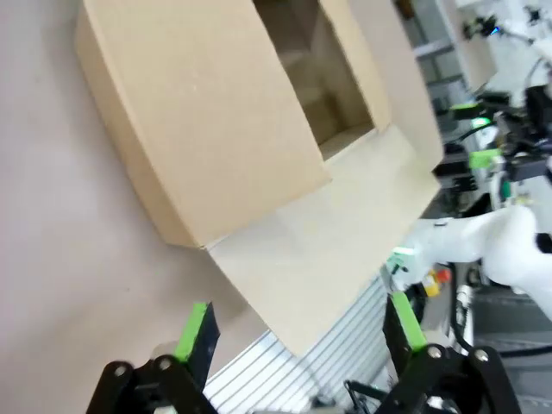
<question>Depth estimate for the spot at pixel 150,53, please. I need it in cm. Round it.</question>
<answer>Approx. 21 cm.</answer>
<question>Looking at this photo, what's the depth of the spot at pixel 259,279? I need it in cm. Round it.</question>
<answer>Approx. 27 cm.</answer>
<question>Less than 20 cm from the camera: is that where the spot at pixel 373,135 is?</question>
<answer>No.</answer>
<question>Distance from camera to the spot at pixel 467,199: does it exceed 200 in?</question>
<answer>No.</answer>
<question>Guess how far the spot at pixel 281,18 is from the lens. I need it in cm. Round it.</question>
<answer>Approx. 44 cm.</answer>
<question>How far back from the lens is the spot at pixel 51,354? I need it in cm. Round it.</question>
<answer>Approx. 25 cm.</answer>
